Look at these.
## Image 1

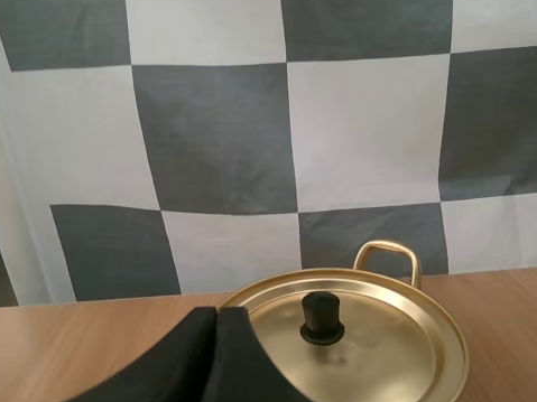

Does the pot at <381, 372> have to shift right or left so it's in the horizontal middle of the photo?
left

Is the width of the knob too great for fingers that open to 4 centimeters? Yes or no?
No

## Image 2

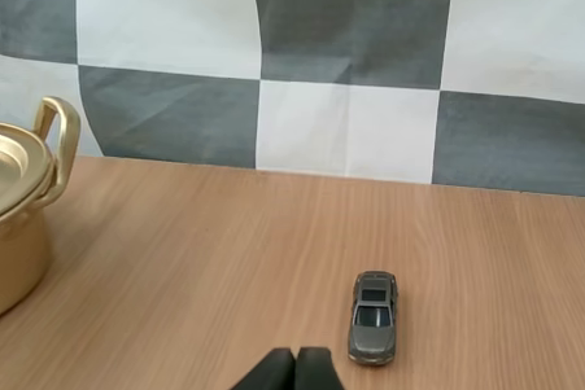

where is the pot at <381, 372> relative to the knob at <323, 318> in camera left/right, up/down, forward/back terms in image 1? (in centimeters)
right: 3.1, then down: 2.7, then back: 1.8

